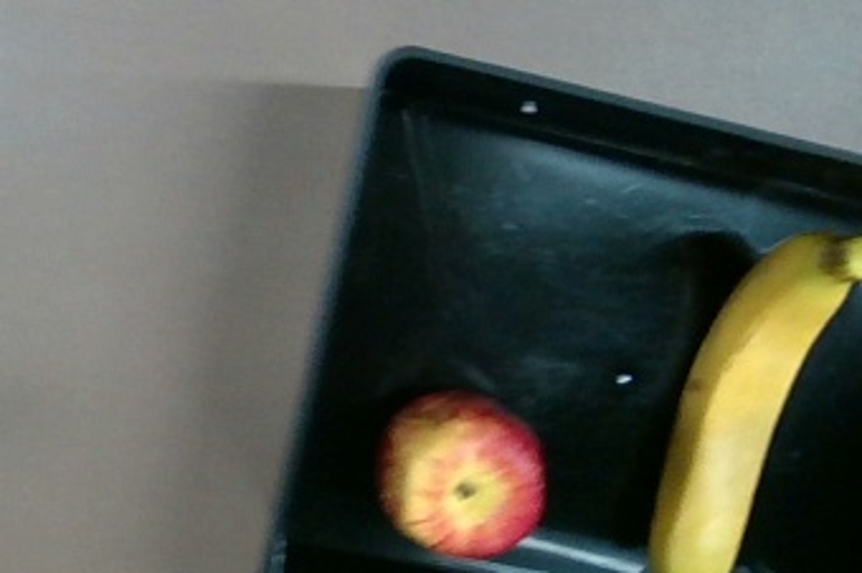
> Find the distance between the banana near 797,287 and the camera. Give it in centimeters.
41
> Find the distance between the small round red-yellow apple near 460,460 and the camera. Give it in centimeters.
42
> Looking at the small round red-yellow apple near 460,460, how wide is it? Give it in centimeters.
7
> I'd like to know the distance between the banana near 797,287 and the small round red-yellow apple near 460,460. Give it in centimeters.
16
